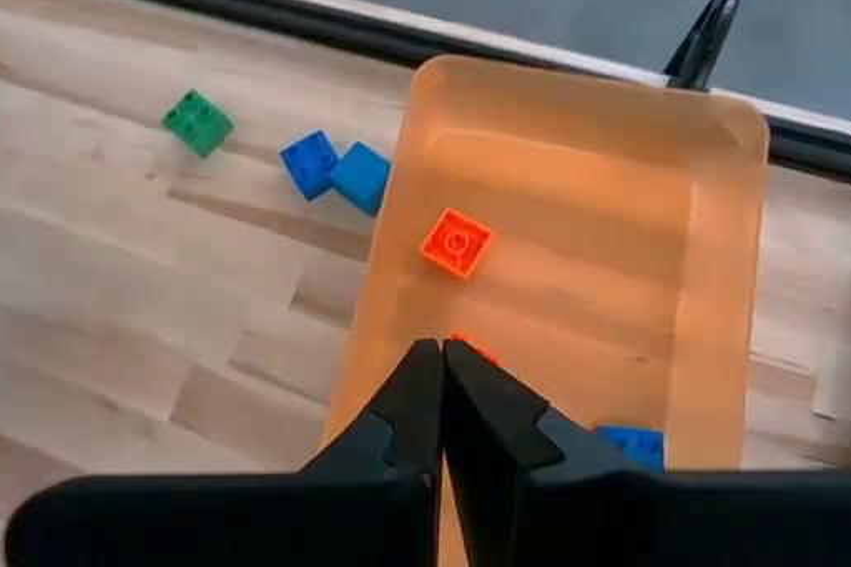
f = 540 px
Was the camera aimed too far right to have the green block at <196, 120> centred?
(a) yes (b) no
a
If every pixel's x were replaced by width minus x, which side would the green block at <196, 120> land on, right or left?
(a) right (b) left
a
